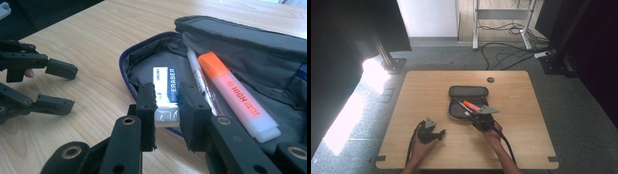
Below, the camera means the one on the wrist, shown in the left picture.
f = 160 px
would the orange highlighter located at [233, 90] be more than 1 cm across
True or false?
true
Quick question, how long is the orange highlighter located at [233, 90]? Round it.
roughly 12 cm
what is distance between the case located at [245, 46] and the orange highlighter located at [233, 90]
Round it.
roughly 7 cm
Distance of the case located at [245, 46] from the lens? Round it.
roughly 20 cm
